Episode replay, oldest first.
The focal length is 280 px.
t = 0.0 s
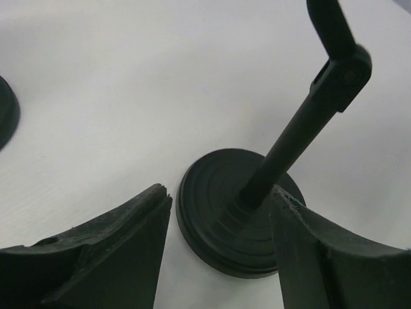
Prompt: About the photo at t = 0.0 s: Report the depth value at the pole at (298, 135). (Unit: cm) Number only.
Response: 15.6

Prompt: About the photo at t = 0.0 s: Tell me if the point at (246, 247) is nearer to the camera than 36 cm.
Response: yes

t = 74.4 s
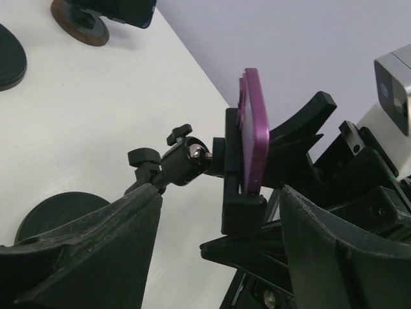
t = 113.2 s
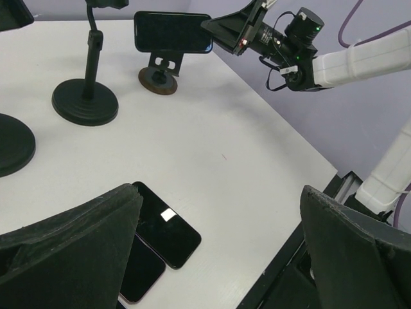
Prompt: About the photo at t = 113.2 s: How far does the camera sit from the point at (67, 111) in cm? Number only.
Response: 50.1

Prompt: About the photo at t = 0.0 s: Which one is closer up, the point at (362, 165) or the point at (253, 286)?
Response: point at (253, 286)

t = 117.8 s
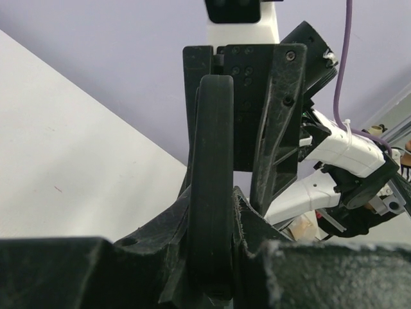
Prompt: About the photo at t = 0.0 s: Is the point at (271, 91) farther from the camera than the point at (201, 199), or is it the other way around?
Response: point at (271, 91)

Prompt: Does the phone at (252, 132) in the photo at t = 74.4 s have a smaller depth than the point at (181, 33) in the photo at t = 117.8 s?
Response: yes

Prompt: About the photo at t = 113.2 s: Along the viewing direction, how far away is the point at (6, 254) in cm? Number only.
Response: 6.5

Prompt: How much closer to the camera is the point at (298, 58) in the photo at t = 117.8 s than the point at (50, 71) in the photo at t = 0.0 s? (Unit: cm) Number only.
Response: 9.5

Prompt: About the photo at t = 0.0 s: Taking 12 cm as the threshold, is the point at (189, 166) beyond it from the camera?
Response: yes

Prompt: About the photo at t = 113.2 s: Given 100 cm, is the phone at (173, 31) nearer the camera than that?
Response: yes

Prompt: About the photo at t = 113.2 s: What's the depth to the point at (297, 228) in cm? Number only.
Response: 56.4

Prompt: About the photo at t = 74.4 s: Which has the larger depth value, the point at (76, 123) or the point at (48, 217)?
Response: point at (76, 123)

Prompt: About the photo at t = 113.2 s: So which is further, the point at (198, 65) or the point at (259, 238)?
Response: point at (198, 65)

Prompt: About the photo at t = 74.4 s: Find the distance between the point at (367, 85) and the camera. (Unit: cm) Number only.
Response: 60.7

